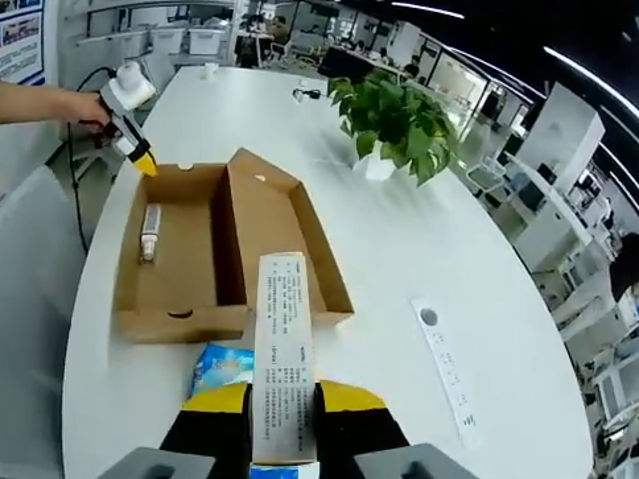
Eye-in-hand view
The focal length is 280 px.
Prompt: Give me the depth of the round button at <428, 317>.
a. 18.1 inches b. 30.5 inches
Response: a.

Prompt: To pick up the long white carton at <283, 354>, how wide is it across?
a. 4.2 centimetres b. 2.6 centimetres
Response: b.

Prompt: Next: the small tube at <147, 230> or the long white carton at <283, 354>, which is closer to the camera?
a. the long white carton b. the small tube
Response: a.

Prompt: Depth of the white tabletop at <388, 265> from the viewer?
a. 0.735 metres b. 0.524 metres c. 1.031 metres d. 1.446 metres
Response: b.

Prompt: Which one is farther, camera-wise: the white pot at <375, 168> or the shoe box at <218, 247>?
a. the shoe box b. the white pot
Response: b.

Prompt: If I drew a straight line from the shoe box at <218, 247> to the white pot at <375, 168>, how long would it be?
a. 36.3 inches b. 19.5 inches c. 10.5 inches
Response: b.

